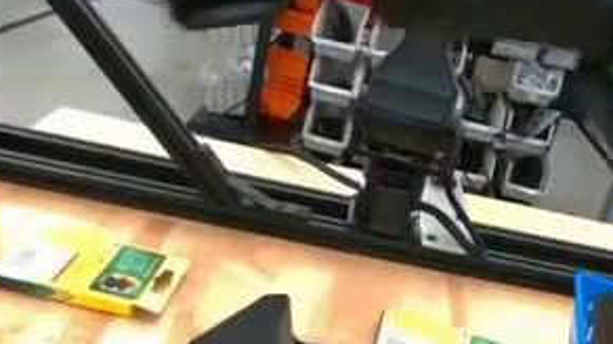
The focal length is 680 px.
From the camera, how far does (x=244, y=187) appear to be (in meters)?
0.603

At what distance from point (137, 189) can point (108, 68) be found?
0.346 feet

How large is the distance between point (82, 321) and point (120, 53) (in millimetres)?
216

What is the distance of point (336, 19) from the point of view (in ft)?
7.464

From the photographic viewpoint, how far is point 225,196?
58.9 cm

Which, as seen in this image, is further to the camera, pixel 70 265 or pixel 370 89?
pixel 370 89

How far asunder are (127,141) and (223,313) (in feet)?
0.876

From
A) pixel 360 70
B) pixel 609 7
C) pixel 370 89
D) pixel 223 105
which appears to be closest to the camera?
pixel 609 7

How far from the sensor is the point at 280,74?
265.7 cm

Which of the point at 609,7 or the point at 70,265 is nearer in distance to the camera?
the point at 609,7

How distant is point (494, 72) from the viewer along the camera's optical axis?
7.166ft

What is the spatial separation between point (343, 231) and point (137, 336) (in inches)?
8.17

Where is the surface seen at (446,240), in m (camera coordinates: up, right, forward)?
(-0.061, 0.125, 0.594)

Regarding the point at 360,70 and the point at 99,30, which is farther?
the point at 360,70

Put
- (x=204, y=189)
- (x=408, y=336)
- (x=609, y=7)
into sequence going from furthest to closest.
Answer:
(x=204, y=189)
(x=408, y=336)
(x=609, y=7)

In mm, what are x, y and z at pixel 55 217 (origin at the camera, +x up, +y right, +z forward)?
(-37, -199, 563)

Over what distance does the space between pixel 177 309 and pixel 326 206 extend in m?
0.194

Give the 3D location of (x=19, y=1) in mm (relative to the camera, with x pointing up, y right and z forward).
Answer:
(920, -1533, 3869)

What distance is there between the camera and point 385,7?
0.173 metres

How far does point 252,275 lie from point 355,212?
4.51 inches

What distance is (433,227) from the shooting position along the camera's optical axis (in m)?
0.609

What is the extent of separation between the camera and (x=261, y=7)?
7.56 inches

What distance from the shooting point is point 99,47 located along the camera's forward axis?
1.798 feet
